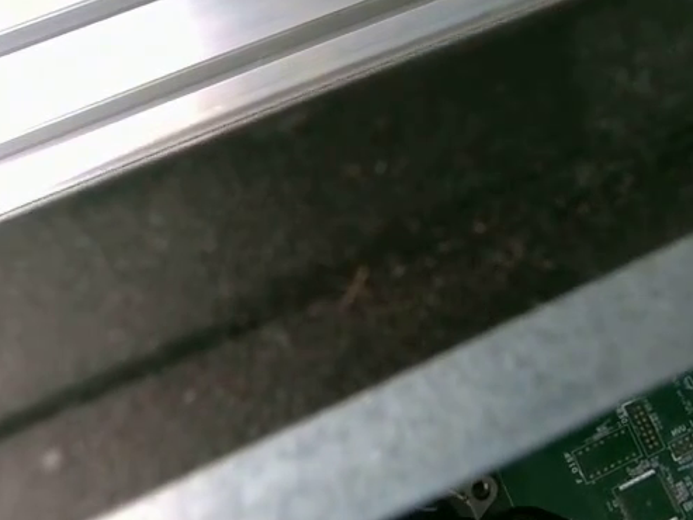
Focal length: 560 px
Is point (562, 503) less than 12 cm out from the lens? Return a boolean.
False
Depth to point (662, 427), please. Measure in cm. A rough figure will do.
~17 cm.
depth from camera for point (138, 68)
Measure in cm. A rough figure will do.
~20 cm.
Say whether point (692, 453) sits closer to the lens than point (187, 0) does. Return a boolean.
True
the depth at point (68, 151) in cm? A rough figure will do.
~19 cm.
